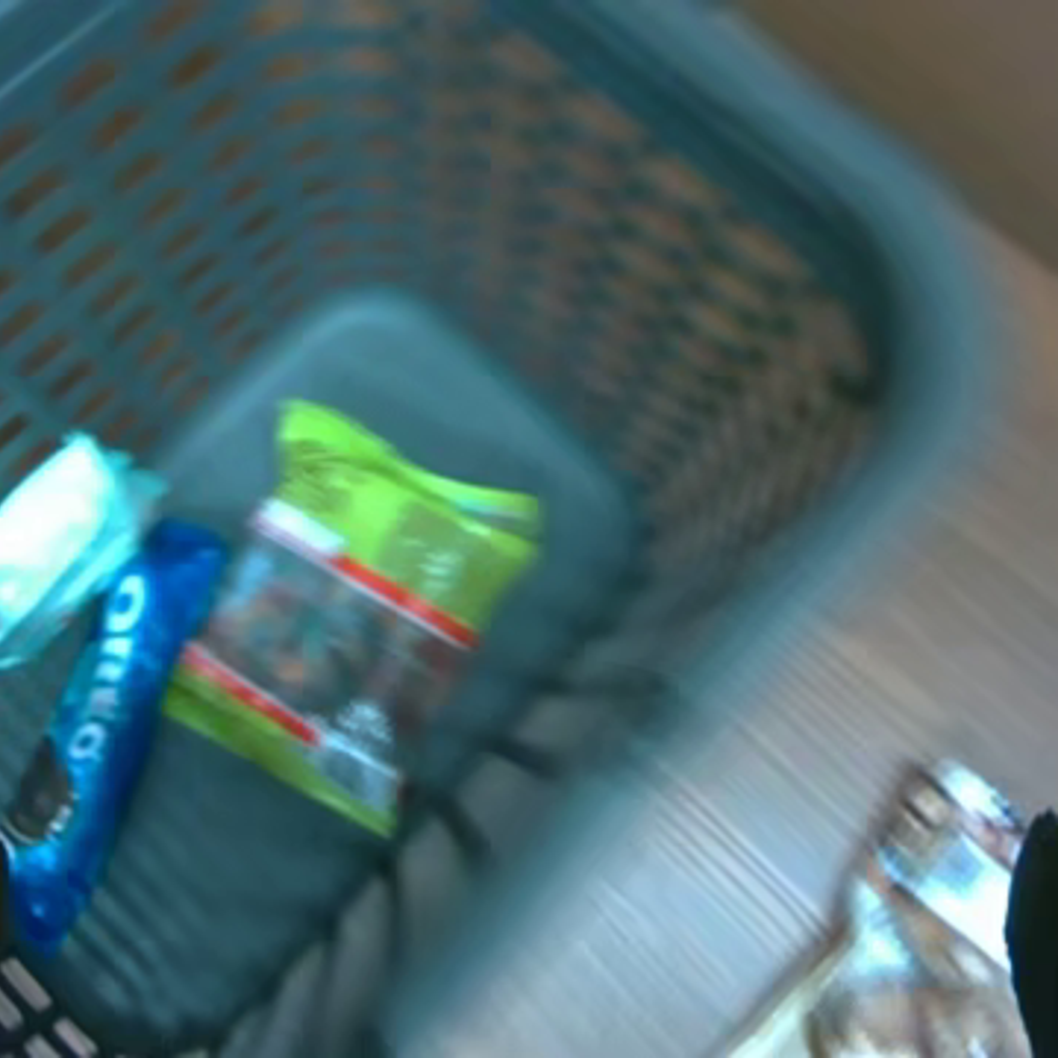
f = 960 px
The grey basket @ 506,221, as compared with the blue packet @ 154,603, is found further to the right in the image.
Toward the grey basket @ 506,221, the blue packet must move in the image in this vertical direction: up.
